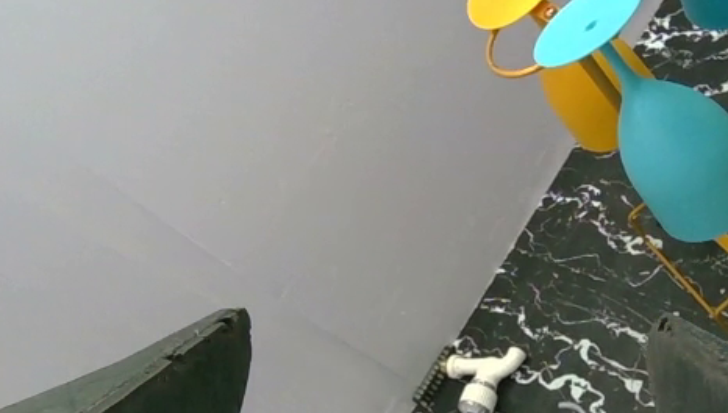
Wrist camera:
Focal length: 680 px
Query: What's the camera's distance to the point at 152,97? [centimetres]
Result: 62.9 centimetres.
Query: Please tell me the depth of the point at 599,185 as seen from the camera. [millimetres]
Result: 786 millimetres.
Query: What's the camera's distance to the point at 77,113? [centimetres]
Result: 60.5 centimetres.
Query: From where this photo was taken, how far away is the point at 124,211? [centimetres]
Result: 63.3 centimetres.
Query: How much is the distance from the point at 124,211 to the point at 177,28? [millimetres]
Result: 168 millimetres.
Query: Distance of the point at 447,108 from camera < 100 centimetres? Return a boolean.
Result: True
